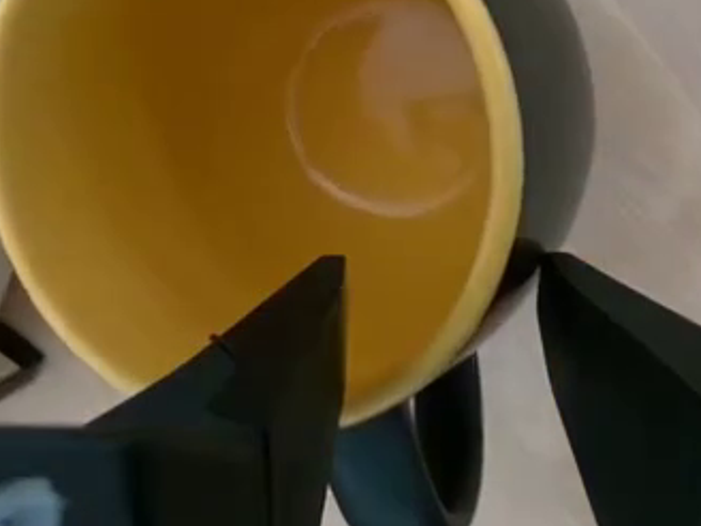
Centering the claw on the cup at [283, 88] means moving it 3 centimetres left and 2 centimetres up.
Relative to where the gripper currently aims, the handle at [407, 456] lies 0 centimetres left and 3 centimetres down.
The cup at [283, 88] lies ahead of the gripper tips, along the gripper axis, by 5 centimetres.
